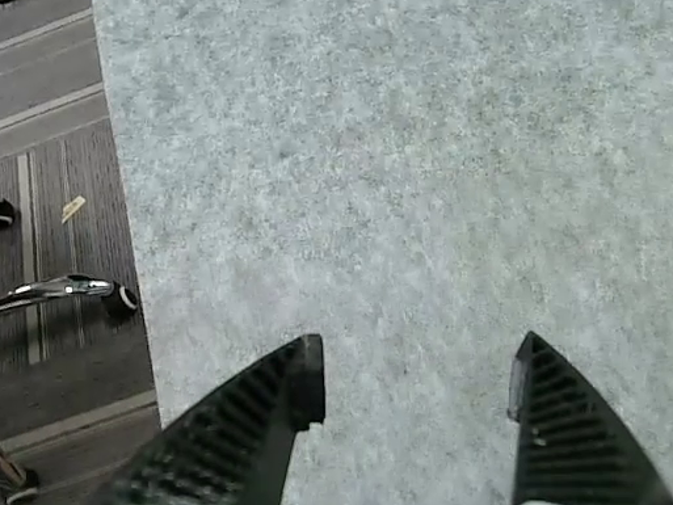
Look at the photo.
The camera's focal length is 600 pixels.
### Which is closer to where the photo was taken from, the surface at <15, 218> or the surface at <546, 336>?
the surface at <546, 336>

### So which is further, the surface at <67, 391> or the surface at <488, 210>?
the surface at <67, 391>

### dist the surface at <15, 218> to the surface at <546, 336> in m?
1.321 metres

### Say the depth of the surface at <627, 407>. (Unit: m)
0.187 metres

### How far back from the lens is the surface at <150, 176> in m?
0.286 metres

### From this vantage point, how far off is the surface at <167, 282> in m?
0.261 metres

